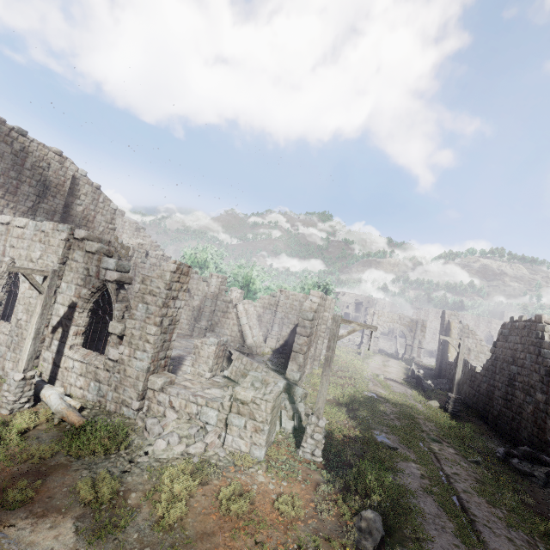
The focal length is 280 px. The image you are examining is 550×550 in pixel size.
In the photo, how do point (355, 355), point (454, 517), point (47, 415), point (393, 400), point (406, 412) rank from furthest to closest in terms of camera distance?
point (355, 355) > point (393, 400) > point (406, 412) > point (47, 415) > point (454, 517)

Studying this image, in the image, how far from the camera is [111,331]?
10656mm

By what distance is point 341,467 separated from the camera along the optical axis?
8.99 m

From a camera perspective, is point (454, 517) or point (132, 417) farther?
point (132, 417)

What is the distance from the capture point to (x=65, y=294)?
1154 cm

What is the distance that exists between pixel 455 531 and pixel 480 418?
14.3 metres

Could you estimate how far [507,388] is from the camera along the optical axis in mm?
15914

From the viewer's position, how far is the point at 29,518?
5277 mm

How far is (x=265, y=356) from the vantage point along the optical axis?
2297cm

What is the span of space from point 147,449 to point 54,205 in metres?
20.0

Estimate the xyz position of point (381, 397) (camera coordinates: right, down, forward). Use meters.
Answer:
(6.70, 7.73, 17.36)

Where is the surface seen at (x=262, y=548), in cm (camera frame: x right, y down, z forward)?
(-25, 551, 554)

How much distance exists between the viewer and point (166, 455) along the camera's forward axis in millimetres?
7797

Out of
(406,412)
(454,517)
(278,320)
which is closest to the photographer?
(454,517)

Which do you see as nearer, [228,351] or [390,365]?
[228,351]

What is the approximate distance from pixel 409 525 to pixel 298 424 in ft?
16.0

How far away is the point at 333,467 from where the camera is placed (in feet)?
28.9

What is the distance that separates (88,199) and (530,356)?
1249 inches

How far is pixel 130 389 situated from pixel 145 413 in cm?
103

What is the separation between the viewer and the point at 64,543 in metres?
4.89

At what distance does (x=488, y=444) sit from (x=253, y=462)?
12.8 m

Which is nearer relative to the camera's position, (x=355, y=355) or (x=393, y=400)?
(x=393, y=400)

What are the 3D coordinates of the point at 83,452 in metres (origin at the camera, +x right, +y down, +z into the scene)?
(-4.98, 4.63, 7.17)
